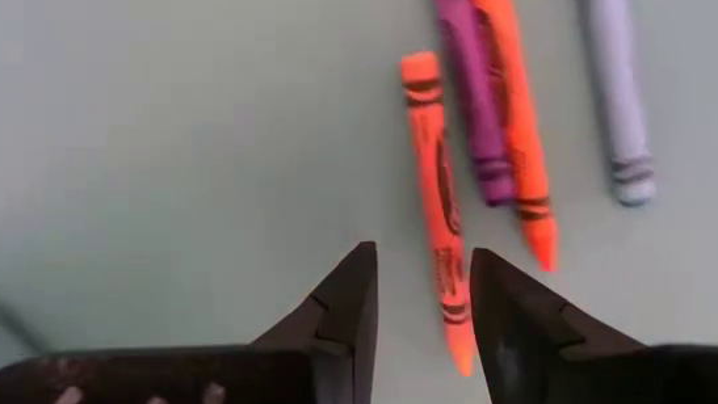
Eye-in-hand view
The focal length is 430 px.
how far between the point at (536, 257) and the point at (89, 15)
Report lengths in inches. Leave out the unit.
4.3
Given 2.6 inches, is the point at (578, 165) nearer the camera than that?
no
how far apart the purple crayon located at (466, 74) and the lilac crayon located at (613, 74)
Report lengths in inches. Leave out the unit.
1.3
